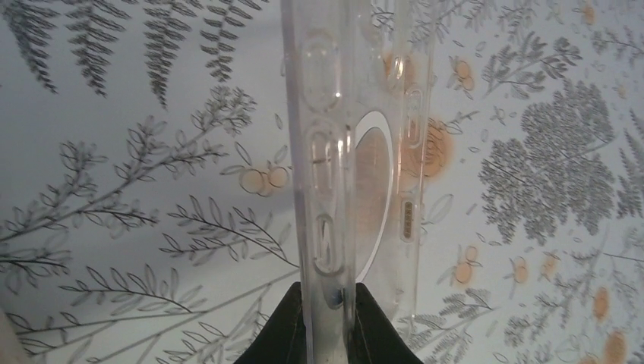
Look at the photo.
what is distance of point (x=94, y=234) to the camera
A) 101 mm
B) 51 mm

A

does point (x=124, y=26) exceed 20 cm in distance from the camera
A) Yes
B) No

B

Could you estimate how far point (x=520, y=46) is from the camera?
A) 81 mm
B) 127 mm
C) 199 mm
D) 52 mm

C

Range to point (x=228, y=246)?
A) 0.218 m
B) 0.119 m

B

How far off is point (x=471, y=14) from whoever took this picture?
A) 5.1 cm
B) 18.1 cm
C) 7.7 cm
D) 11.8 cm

B

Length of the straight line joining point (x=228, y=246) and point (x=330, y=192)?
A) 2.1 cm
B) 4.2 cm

B

